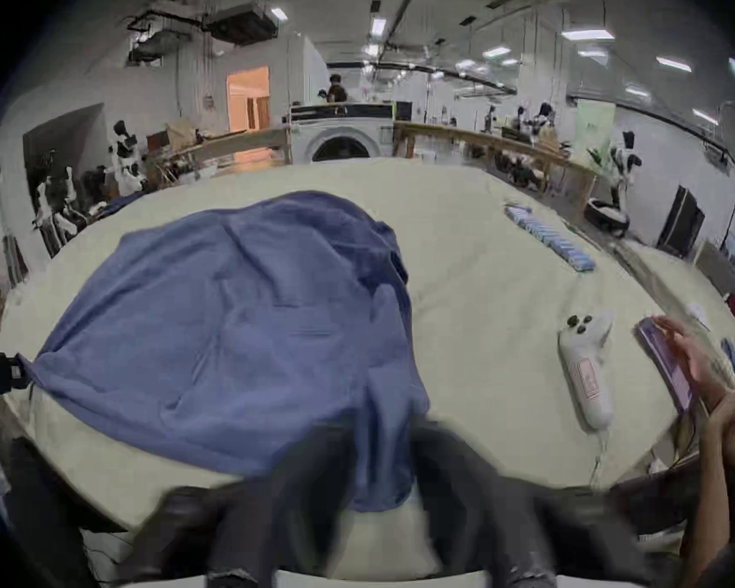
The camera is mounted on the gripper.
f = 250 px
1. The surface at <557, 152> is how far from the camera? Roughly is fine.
I'd estimate 158 cm.
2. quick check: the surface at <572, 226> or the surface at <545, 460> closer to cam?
It's the surface at <545, 460>.
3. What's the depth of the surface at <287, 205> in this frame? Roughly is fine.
About 34 cm from the camera.
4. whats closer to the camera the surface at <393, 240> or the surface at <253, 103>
It looks like the surface at <393, 240> is nearer.
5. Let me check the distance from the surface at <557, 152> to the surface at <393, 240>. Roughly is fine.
approx 247 cm
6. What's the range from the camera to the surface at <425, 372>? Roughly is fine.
Close to 19 cm.
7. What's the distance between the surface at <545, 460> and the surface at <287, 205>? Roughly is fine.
That's roughly 42 cm.
